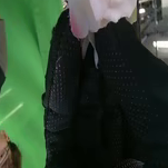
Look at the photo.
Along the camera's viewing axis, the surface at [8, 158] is 729 mm out.
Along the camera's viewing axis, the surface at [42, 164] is 1359 mm out.
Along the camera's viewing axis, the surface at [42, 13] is 1247 mm out.
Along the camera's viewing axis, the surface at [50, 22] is 1311 mm out.
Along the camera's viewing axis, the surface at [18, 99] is 1141 mm out.
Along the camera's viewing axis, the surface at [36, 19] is 1206 mm out.
